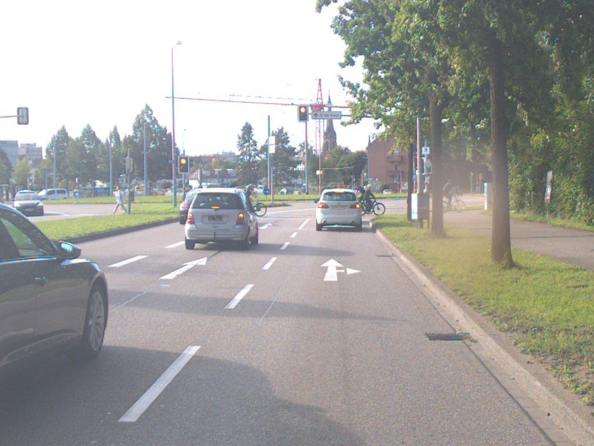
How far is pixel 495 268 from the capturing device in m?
15.7

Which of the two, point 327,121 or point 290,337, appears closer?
point 290,337

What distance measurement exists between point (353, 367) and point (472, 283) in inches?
233

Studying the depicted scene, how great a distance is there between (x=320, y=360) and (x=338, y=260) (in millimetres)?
12325

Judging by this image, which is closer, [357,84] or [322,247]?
[322,247]

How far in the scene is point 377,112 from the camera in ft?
108

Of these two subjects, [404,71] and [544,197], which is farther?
[544,197]

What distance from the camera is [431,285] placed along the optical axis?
14.6m

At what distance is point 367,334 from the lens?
1000 centimetres

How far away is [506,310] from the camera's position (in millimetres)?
10239

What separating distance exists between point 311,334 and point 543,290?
4545mm

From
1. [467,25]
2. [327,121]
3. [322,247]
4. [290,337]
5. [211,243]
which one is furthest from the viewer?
[327,121]

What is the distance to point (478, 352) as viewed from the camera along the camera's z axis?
28.9 feet

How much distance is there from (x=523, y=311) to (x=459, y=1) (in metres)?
7.23

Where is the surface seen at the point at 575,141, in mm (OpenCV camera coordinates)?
(9000, -2507, 28223)

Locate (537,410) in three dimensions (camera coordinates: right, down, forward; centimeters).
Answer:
(173, 129, 636)

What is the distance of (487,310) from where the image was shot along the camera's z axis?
10.5m

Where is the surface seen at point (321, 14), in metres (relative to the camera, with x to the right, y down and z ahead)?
(0.73, -5.99, 26.75)

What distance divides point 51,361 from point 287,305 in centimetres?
517

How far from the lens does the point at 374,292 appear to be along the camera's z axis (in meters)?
14.1

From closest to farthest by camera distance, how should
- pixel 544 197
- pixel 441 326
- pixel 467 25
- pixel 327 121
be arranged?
pixel 441 326 < pixel 467 25 < pixel 544 197 < pixel 327 121

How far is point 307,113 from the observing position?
5129 centimetres

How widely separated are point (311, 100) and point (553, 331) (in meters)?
43.3
